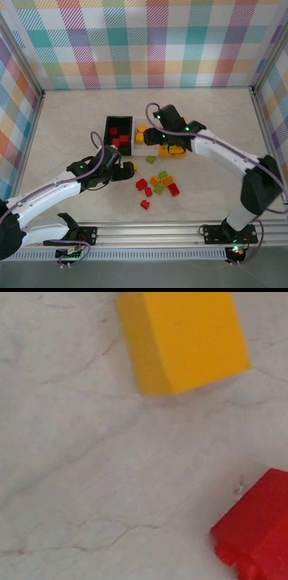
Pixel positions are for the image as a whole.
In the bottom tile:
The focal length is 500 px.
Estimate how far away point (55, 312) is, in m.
0.183
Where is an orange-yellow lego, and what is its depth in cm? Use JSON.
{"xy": [183, 325], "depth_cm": 16.5}
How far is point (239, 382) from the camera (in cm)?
20.7
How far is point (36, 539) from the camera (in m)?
0.178
